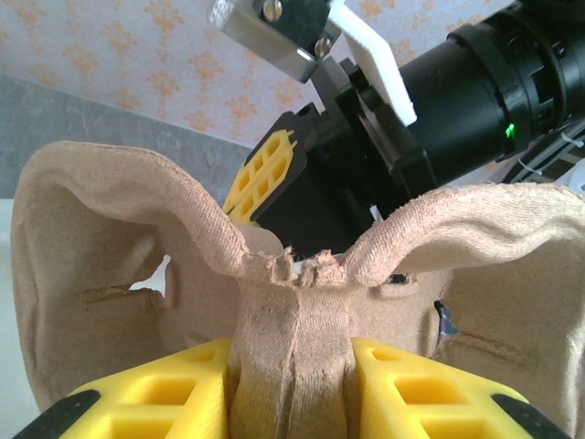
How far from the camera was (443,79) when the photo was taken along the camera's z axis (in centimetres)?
14.0

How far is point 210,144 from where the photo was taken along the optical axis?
0.637 meters

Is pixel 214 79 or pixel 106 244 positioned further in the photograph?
pixel 214 79

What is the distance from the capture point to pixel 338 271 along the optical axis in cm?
6.6

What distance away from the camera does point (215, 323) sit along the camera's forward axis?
0.113 metres

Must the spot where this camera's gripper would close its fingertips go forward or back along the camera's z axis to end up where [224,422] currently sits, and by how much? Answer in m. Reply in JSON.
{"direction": "back", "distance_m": 0.024}

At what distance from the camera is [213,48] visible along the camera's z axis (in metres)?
0.570

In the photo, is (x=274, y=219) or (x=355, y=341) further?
(x=274, y=219)

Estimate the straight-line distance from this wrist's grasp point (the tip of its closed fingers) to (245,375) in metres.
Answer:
0.028

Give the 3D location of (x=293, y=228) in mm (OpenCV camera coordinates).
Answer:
(3, 3, 160)

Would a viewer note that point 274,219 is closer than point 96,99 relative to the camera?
Yes

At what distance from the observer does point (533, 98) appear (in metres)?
0.134

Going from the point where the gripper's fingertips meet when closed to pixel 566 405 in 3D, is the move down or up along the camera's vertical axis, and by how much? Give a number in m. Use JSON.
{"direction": "down", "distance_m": 0.022}

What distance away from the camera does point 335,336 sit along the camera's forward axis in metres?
0.069

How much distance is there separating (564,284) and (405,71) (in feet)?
0.317

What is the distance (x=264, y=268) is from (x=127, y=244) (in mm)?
67

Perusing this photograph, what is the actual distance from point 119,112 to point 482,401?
2.227 ft

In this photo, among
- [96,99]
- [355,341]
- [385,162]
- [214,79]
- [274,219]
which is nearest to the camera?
[355,341]

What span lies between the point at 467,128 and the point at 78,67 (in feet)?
2.285

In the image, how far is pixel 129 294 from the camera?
0.119 meters

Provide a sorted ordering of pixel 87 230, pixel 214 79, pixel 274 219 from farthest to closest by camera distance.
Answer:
pixel 214 79, pixel 274 219, pixel 87 230

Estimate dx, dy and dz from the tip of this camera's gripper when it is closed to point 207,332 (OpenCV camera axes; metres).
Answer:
(-0.027, 0.001, 0.021)

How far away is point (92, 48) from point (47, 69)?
0.380 ft

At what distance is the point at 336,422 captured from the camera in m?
0.068

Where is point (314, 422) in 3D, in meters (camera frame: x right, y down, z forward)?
(0.005, 0.038, 0.067)

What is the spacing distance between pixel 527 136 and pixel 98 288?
6.66 inches

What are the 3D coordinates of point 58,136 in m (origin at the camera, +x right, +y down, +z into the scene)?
(-0.357, -0.130, 0.555)
